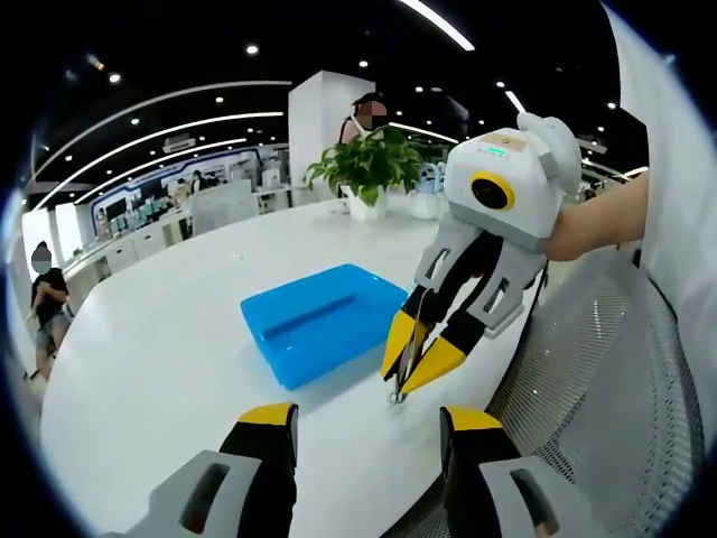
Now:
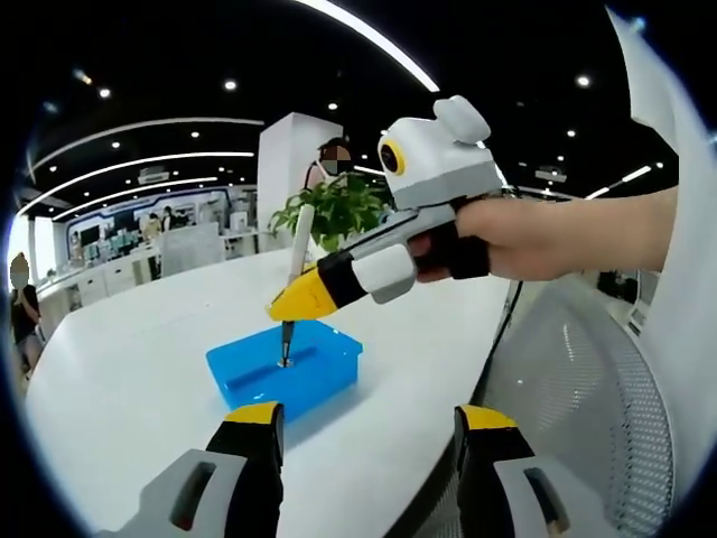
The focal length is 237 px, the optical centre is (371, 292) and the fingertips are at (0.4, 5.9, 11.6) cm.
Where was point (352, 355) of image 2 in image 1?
[393, 302]
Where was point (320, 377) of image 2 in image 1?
[359, 325]
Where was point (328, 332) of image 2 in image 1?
[368, 279]
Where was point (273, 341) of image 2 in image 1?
[311, 289]
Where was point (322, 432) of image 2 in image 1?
[358, 386]
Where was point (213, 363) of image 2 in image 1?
[248, 313]
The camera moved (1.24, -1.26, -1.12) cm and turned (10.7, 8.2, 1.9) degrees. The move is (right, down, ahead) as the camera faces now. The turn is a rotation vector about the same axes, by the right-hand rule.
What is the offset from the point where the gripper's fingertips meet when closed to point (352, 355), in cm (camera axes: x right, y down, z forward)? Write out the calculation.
Match in image 1: (393, 302)
Lens distortion: small
Without the rotation = (393, 302) rotated by (-10.7, -8.2, -1.9) degrees = (360, 347)
Disparity in x = 360 − 352 = 8 px, too small to triangulate
Depth by eye ≈ 27.2 cm
Right of the camera ≈ -2.3 cm
Down from the camera ≈ 7.4 cm
Offset = (right, down, depth) − fingertips = (-2.3, 7.4, 27.2) − (0.4, 5.9, 11.6) = (-2.7, 1.5, 15.6) cm
Would the fingertips close on that exact spot? no
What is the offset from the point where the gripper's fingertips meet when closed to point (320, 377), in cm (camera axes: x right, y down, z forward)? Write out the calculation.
Match in image 1: (359, 325)
Lens distortion: small
Without the rotation = (359, 325) rotated by (-10.7, -8.2, -1.9) degrees = (325, 374)
Disparity in x = 325 − 320 = 5 px, too small to triangulate
Depth by eye ≈ 24.1 cm
Right of the camera ≈ -5.5 cm
Down from the camera ≈ 9.1 cm
Offset = (right, down, depth) − fingertips = (-5.5, 9.1, 24.1) − (0.4, 5.9, 11.6) = (-5.9, 3.2, 12.5) cm
Would the fingertips close on that exact spot? no
